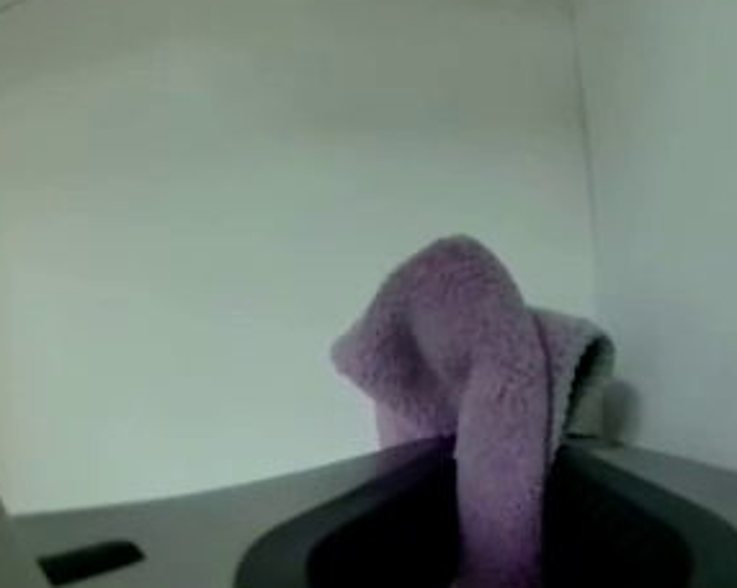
measured depth of the surface at <295, 290>: 152 millimetres
the purple cloth @ <480, 470> vs the surface at <697, 235> farther: the purple cloth @ <480, 470>
farther-by the surface at <202, 202> vs the surface at <478, 328>: 66 millimetres
distant one of the surface at <328, 91>, the surface at <578, 156>: the surface at <328, 91>
the surface at <552, 176> camera depth: 130 millimetres
the surface at <578, 156> ↔ the purple cloth @ <480, 470> distance: 117 millimetres
